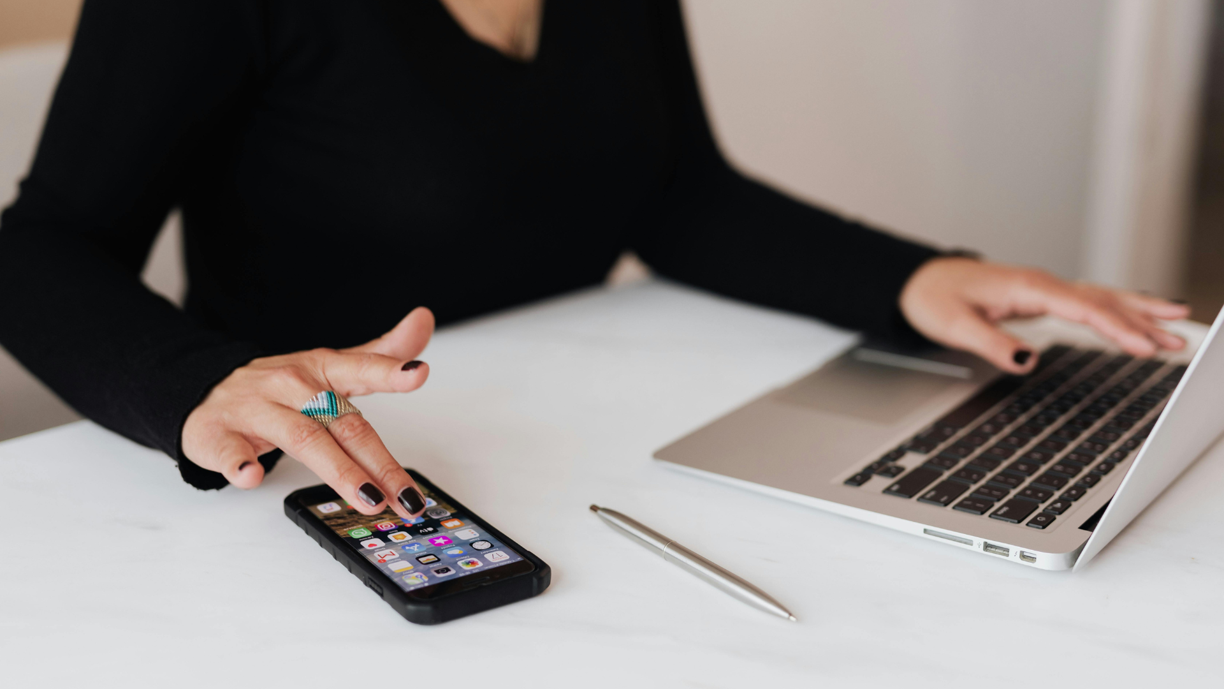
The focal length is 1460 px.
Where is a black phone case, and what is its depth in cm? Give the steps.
Location: (403, 597)
Opposite edges: (285, 514), (542, 592)
Apparent size = √((542 − 285)² + (592 − 514)²) = 269 px
True size ≈ 12.9 cm
Depth = focal length × true size / apparent size = 1460 × 12.9 / 269 = 70.0 cm
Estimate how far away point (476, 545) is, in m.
0.734
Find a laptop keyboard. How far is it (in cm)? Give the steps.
Location: (1033, 438)
Opposite edges: (847, 485), (1185, 369)
Apparent size = √((1185 − 847)² + (485 − 369)²) = 357 px
True size ≈ 20.8 cm
Depth = focal length × true size / apparent size = 1460 × 20.8 / 357 = 85.1 cm
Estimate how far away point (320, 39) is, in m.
1.017
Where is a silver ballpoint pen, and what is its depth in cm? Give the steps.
Location: (692, 562)
Opposite edges: (591, 505), (797, 621)
Apparent size = √((797 − 591)² + (621 − 505)²) = 236 px
True size ≈ 11.7 cm
Depth = focal length × true size / apparent size = 1460 × 11.7 / 236 = 72.4 cm
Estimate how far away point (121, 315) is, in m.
0.875
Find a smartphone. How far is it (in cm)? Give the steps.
Location: (422, 553)
Opposite edges: (285, 511), (542, 590)
Apparent size = √((542 − 285)² + (590 − 511)²) = 269 px
True size ≈ 13.3 cm
Depth = focal length × true size / apparent size = 1460 × 13.3 / 269 = 72.2 cm
